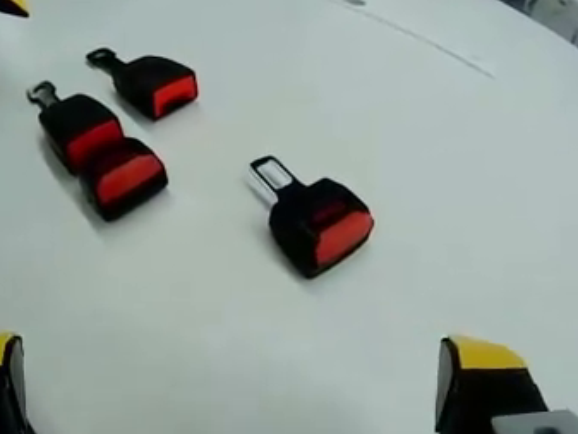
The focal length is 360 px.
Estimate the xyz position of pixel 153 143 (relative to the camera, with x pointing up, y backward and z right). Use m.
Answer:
(0.059, -0.273, -0.107)

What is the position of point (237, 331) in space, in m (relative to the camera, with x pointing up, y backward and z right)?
(-0.063, -0.192, -0.026)

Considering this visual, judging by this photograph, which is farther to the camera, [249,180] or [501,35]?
[501,35]

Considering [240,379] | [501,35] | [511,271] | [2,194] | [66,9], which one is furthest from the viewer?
[501,35]

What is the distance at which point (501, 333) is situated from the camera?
213mm

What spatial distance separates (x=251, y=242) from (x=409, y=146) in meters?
0.181

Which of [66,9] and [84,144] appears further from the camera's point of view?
[66,9]

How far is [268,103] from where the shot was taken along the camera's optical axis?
1.075 ft

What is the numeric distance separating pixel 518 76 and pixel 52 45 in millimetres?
739

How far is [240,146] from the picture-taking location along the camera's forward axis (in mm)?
284

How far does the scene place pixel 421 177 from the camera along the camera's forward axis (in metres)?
0.295

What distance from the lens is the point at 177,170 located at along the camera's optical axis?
25.9 centimetres

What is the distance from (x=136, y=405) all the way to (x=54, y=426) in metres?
0.047

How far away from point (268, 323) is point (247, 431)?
62 mm

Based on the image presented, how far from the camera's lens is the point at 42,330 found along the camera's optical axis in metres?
0.166

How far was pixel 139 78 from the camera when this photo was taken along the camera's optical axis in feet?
0.906

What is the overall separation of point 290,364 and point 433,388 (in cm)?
8.7

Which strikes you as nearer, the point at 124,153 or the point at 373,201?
the point at 124,153

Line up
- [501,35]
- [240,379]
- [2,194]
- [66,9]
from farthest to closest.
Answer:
1. [501,35]
2. [66,9]
3. [2,194]
4. [240,379]

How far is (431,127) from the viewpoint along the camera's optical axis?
0.348 m

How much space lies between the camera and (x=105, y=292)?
19.0cm

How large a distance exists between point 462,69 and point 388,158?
0.970 ft

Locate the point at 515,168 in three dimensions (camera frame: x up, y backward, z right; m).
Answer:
(0.045, -0.333, 0.245)
